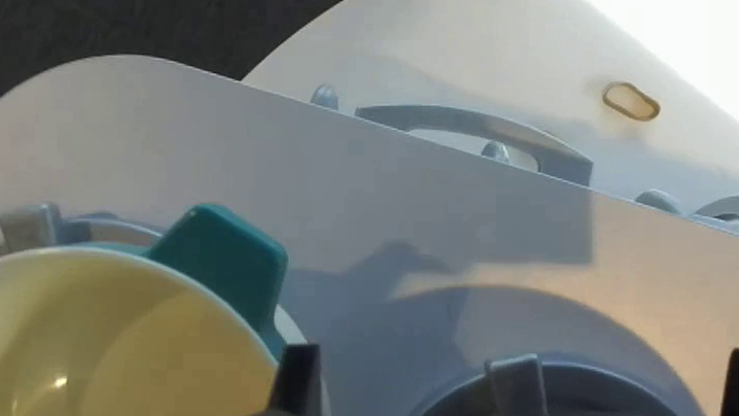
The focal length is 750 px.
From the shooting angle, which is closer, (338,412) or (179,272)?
(179,272)

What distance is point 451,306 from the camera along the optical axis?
27.1 centimetres

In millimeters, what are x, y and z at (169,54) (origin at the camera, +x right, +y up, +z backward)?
(-376, 287, -1455)

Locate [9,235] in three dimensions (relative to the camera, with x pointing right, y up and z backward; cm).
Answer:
(-11.9, -0.9, -25.3)

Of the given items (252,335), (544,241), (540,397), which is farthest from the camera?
(544,241)

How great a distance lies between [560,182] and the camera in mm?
270

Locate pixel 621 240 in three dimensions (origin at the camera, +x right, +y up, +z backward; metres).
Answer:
(0.090, -0.012, -0.269)

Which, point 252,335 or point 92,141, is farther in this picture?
point 92,141

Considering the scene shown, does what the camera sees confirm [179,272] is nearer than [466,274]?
Yes

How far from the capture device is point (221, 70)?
1.45 metres

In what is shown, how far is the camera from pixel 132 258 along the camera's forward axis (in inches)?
7.46

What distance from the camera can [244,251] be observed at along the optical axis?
0.632 ft

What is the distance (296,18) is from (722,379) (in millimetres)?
1277

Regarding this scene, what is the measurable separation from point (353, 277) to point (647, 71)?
53.2 centimetres

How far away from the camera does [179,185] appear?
0.906 feet

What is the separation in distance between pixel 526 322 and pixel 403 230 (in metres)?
0.06

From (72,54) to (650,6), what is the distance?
3.665 feet

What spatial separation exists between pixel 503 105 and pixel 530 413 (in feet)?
1.65

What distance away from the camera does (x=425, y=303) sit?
0.27 meters

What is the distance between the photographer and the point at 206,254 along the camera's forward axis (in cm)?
19.3

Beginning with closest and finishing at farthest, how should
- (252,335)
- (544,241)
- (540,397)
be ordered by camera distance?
(252,335)
(540,397)
(544,241)

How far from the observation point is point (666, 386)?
266 mm

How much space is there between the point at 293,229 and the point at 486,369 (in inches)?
3.34
